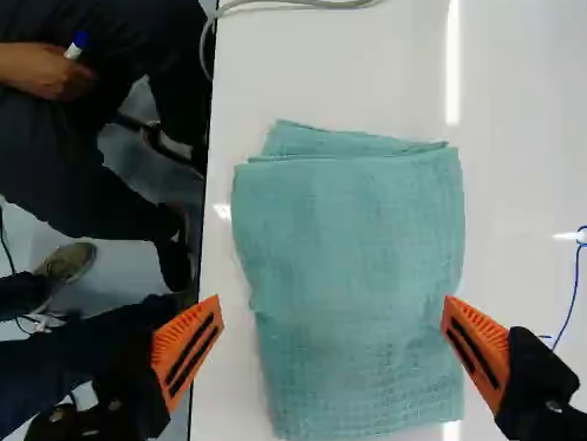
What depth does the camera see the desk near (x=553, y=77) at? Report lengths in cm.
24.8
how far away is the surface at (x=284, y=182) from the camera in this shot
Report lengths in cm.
23.0
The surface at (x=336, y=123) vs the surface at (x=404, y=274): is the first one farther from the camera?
yep
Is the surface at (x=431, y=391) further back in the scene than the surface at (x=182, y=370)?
yep
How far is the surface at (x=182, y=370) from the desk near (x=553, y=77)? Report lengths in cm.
38.3
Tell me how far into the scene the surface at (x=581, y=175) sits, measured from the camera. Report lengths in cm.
23.3
